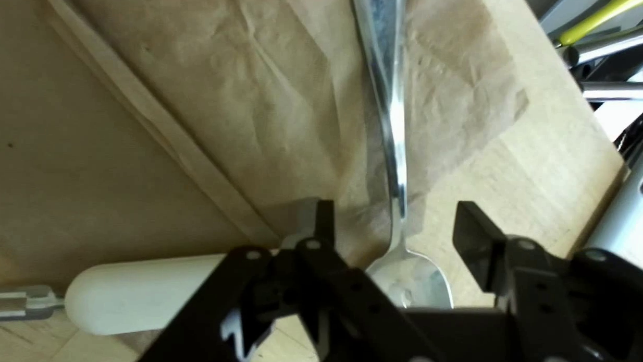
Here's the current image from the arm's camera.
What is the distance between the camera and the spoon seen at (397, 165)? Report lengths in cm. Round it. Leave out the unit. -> 17
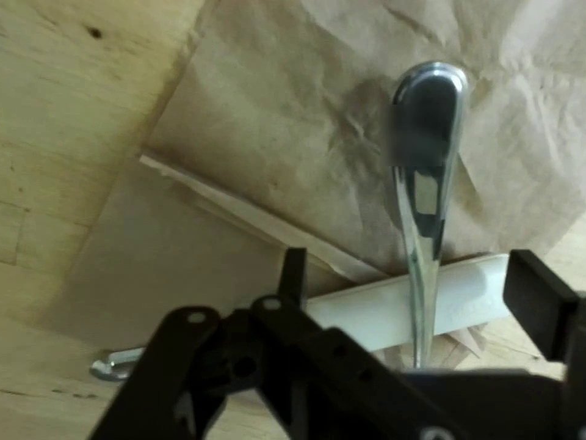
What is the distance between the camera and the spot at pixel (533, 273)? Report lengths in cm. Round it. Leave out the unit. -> 14
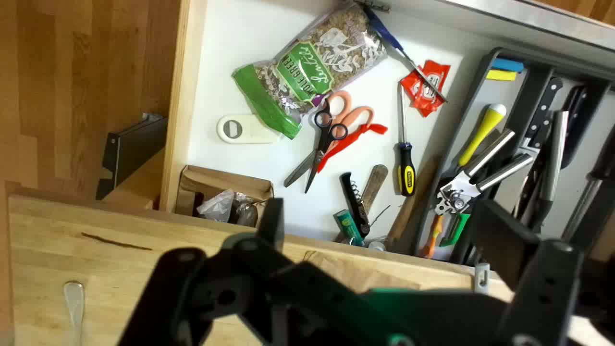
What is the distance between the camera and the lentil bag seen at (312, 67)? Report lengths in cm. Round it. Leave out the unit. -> 42
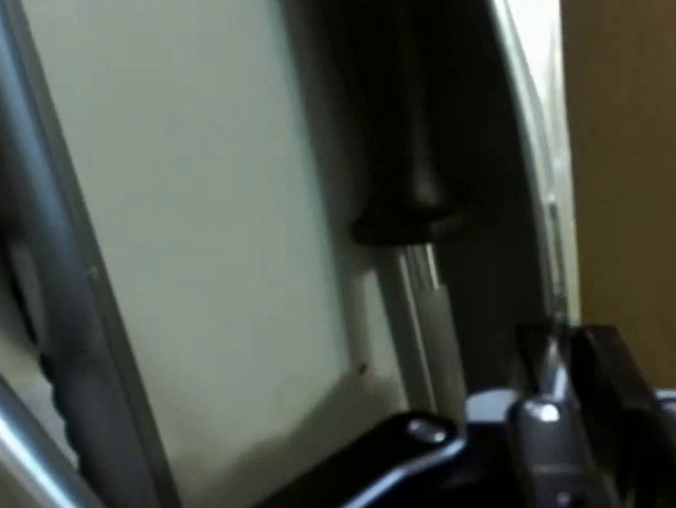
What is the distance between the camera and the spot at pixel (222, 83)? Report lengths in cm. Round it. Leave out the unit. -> 20
